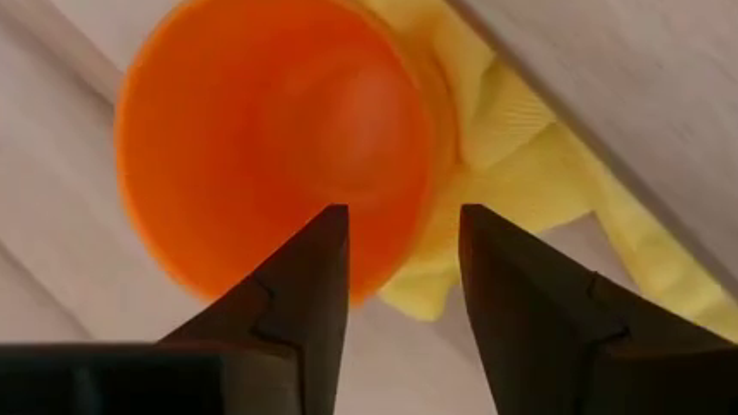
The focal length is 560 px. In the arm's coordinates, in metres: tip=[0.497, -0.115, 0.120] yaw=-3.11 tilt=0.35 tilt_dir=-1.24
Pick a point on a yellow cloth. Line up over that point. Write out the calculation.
Yellow cloth: at (536, 144)
Going straight down, the gripper lands at: (421, 170)
Error right in the image ≈ 0.040 m
Error up in the image ≈ 0.012 m
Image right, in the arm's axes = (cos(yaw), sin(yaw)) = (cos(-3.11), sin(-3.11)) = (-1.000, -0.032)
Image up, in the arm's axes = (-sin(yaw), cos(yaw)) = (0.032, -1.000)
Move = error right · image right + error up · image up = 0.040 · (-1.000, -0.032) + 0.012 · (0.032, -1.000) = (-0.040, -0.013) m
New position = tip + move = (0.497, -0.115) + (-0.040, -0.013) = (0.457, -0.128) m
Distance to move = √((-0.040)² + (-0.013)²) = 0.042 m
Lined up to begin with (within 0.02 m)? 0.042 ≥ 0.02, so no
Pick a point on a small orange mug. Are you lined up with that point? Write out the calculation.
Small orange mug: at (251, 127)
Going straight down, the gripper lands at: (421, 170)
Error right in the image ≈ -0.056 m
Error up in the image ≈ 0.017 m
Image right, in the arm's axes = (cos(yaw), sin(yaw)) = (cos(-3.11), sin(-3.11)) = (-1.000, -0.032)
Image up, in the arm's axes = (-sin(yaw), cos(yaw)) = (0.032, -1.000)
Move = error right · image right + error up · image up = -0.056 · (-1.000, -0.032) + 0.017 · (0.032, -1.000) = (0.057, -0.015) m
New position = tip + move = (0.497, -0.115) + (0.057, -0.015) = (0.554, -0.130) m
Distance to move = √(0.057² + (-0.015)²) = 0.059 m
Lined up (within 0.02 m)? 0.059 ≥ 0.02, so no
